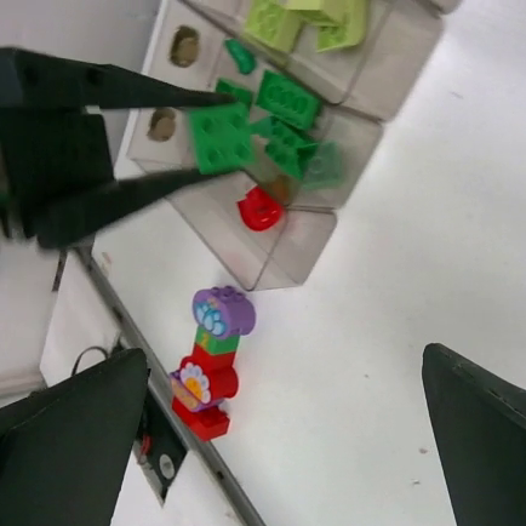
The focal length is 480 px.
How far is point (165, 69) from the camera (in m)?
0.46
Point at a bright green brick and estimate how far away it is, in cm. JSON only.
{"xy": [282, 97], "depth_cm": 39.3}
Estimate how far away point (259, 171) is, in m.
0.39
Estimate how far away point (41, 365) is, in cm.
89.1
